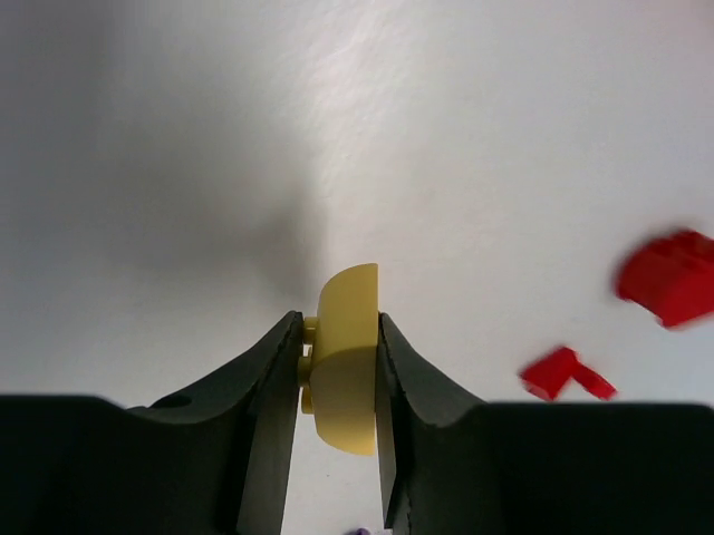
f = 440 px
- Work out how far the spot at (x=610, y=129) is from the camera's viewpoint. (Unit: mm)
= 213
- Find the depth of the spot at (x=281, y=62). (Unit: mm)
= 162
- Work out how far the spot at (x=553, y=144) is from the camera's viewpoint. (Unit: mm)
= 209
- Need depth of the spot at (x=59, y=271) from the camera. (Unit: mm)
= 173
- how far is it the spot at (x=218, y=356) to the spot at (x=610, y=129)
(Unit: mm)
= 222
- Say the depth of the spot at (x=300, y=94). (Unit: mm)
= 168
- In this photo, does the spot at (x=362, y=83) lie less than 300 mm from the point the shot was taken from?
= Yes.
